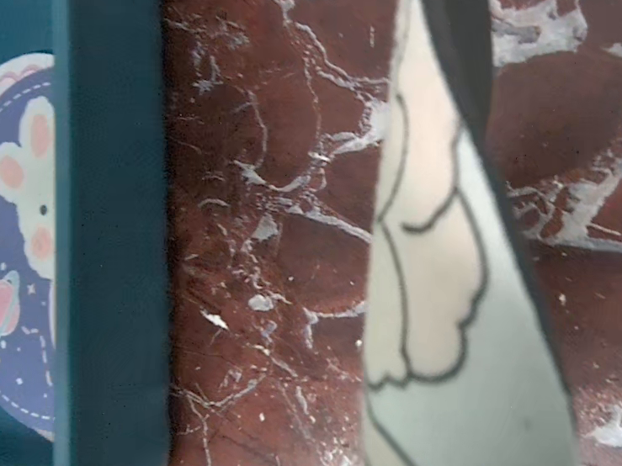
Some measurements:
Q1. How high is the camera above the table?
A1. 217 mm

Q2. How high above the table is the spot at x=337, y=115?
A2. 0 mm

